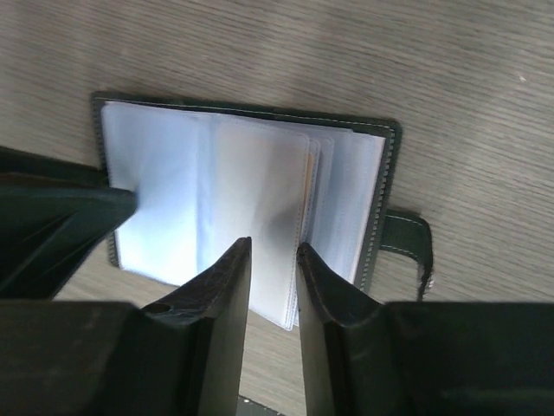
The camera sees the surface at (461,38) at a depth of 12.9 centimeters.
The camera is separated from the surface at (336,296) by 8.6 centimeters.
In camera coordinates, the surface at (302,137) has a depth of 14.8 centimeters.
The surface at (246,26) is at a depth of 14.7 centimeters.
